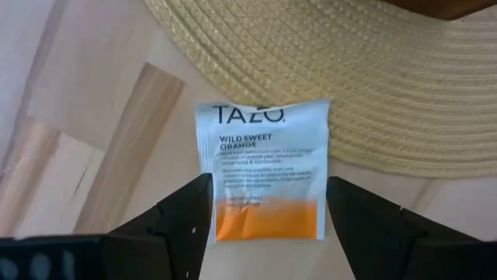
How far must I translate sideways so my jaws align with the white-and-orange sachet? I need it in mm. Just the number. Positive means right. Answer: -4
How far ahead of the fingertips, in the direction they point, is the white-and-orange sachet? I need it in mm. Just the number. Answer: 20
